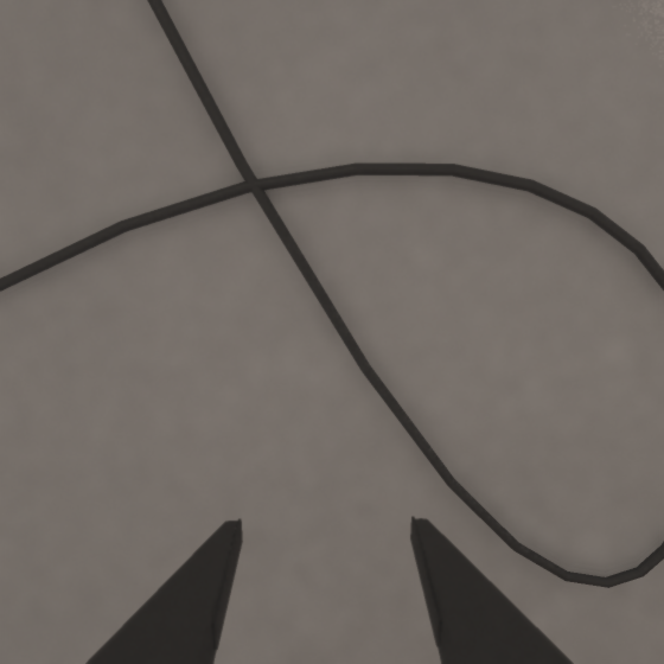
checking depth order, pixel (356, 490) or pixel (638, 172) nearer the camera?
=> Pixel (638, 172)
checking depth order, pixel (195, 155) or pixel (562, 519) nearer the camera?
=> Pixel (195, 155)
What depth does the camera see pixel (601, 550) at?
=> About 0.195 metres
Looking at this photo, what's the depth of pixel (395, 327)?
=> About 0.172 metres
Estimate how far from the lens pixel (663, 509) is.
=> About 0.191 metres
